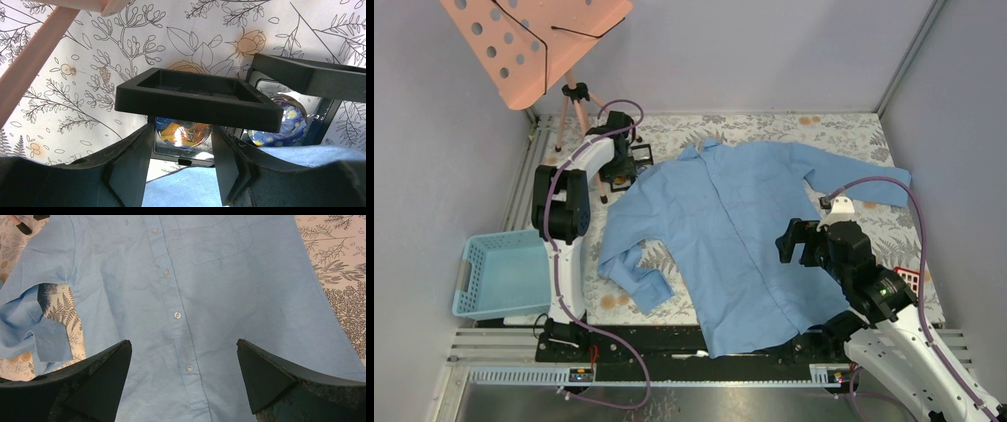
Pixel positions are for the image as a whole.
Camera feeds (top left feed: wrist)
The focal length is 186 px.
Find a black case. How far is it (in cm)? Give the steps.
Location: (194, 101)
Endpoints: (117, 87), (281, 109)
Size in the image = sqrt((281 - 117)^2 + (109 - 87)^2) = 165 px
Real size ≈ 6.6 cm
Distance from the camera = focal length * real size / size in the image = 186 * 6.6 / 165 = 7.4 cm
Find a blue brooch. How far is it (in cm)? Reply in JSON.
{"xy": [294, 124], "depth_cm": 13.6}
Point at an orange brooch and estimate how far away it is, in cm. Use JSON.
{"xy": [183, 133], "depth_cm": 14.5}
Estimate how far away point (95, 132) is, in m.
0.169
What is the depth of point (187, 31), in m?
0.129
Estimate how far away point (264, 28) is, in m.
0.125
